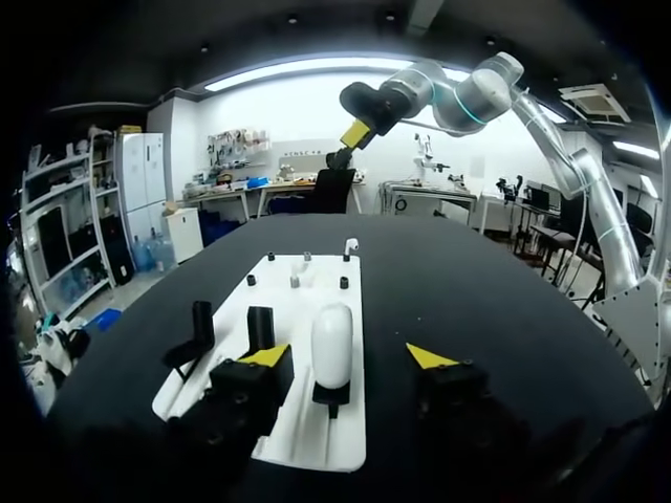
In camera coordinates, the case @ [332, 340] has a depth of 0.11 meters.
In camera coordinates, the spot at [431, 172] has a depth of 2.46 meters.
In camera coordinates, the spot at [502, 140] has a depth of 2.43 meters.
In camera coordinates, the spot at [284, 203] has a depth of 2.41 meters.
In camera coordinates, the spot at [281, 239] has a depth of 0.46 meters.
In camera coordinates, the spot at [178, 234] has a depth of 2.05 meters.
